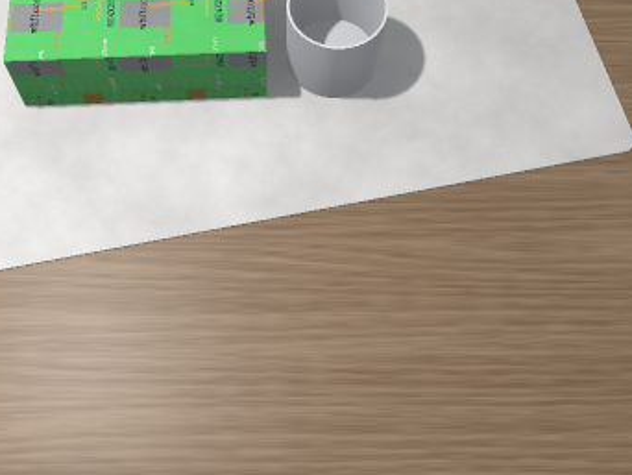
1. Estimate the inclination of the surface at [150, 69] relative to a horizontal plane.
Approx. 90°
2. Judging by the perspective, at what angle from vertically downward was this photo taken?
Approx. 22°
